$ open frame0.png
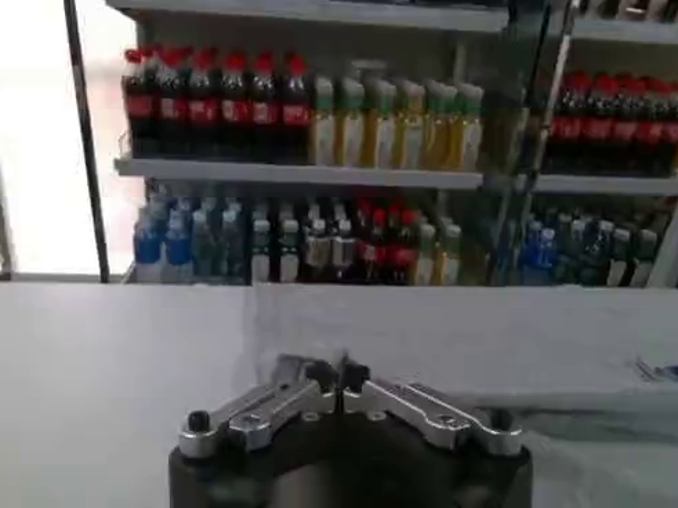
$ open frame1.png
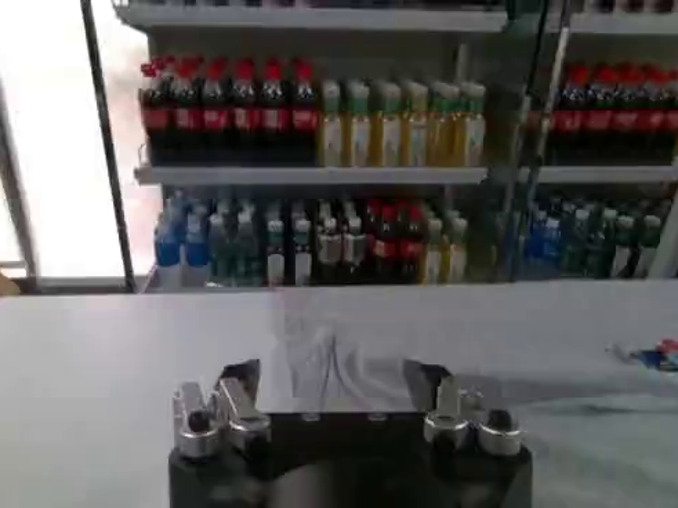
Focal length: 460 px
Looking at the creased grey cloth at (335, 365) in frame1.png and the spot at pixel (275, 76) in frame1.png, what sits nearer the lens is the creased grey cloth at (335, 365) in frame1.png.
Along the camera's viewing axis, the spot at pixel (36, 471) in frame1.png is 23.8 centimetres out.
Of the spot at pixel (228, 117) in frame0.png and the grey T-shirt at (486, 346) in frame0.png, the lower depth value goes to the grey T-shirt at (486, 346) in frame0.png.
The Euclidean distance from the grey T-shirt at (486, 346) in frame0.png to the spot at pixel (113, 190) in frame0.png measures 168.1 centimetres.
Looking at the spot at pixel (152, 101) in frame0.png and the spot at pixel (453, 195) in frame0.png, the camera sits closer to the spot at pixel (152, 101) in frame0.png.
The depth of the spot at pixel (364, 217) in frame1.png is 128.2 centimetres.
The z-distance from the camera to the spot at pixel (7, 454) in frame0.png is 20.2 centimetres.
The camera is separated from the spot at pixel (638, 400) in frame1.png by 32.2 centimetres.
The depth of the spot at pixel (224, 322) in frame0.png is 32.5 centimetres.
